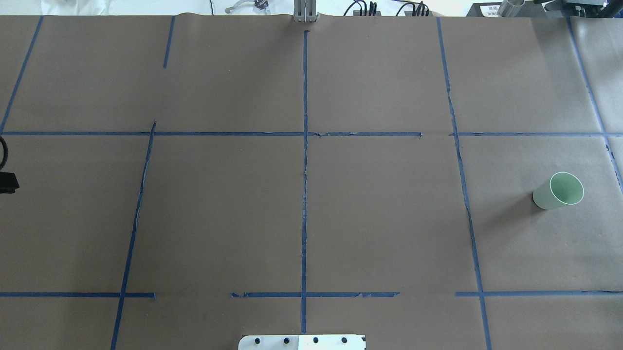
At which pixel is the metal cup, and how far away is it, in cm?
(506, 8), 107.6 cm
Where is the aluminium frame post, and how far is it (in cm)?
(304, 10), 99.1 cm
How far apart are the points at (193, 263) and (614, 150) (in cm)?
110.4
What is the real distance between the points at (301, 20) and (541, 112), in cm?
72.5
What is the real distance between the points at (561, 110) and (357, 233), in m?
0.668
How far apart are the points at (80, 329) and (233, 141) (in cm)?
53.3
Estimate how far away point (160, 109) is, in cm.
92.2
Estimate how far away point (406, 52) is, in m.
0.991
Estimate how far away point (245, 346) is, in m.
0.705
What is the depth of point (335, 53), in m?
0.988
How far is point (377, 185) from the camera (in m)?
0.854
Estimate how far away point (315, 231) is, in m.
0.806
